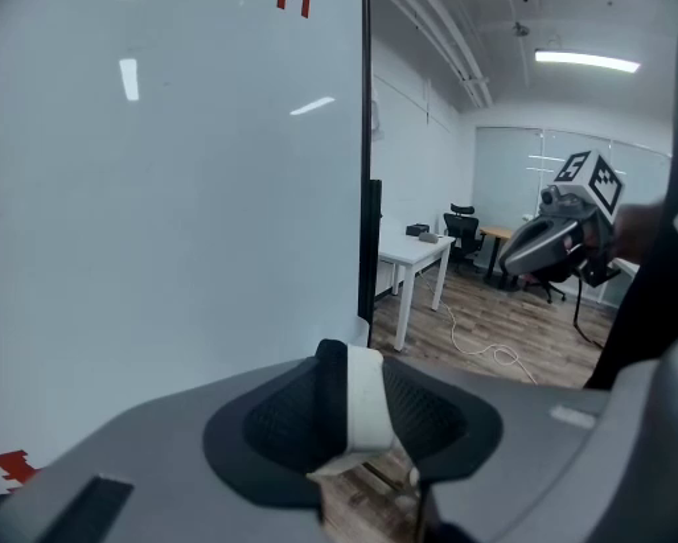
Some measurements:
Please compute the straight-line distance between the spot at (469, 221) and the spot at (460, 263). Answer in feet. Format: JSON
Answer:
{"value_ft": 3.1}
Please compute the straight-line distance between the spot at (181, 180) and the spot at (226, 317). Answer in feet. Format: JSON
Answer:
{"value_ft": 0.5}
Please compute the straight-line distance between the spot at (424, 301) and the spot at (465, 91). Answer in feet. Format: JSON
Answer:
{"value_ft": 11.6}
Camera-to-spot at (226, 317) range, in feet? Format: JSON
Answer:
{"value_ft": 0.7}
The spot at (469, 221) is it farther from camera than the spot at (255, 200)? Format: JSON
Answer:
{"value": true}
What's the camera-distance offset of the spot at (465, 91) beyond the spot at (181, 180), in feet? Format: JSON
Answer:
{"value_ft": 6.9}
